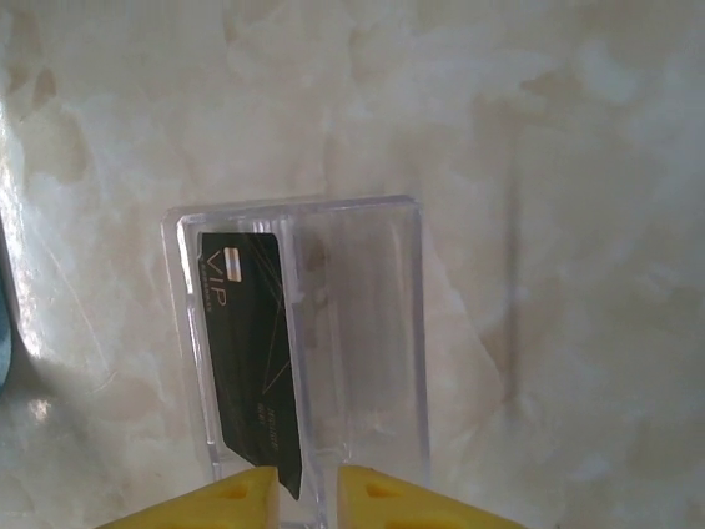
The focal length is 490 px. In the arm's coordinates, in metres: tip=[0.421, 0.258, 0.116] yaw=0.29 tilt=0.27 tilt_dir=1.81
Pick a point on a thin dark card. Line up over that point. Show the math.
Thin dark card: pixel (248, 362)
Going straight down, the gripper lands at: (304, 387)
Offset right in the image ≈ -0.018 m
Offset up in the image ≈ 0.004 m
Image right, in the arm's axes = (cos(yaw), sin(yaw)) = (cos(0.29), sin(0.29)) = (0.958, 0.286)
Image up, in the arm's axes = (-sin(yaw), cos(yaw)) = (-0.286, 0.958)
Move = offset right · image right + offset up · image up = -0.018 · (0.958, 0.286) + 0.004 · (-0.286, 0.958) = (-0.018, -0.001) m
Target = tip + move = (0.421, 0.258) + (-0.018, -0.001) = (0.403, 0.257) m
Distance to move = √((-0.018)² + (-0.001)²) = 0.018 m
Already lined up (within 0.02 m)? 0.018 < 0.02, so yes
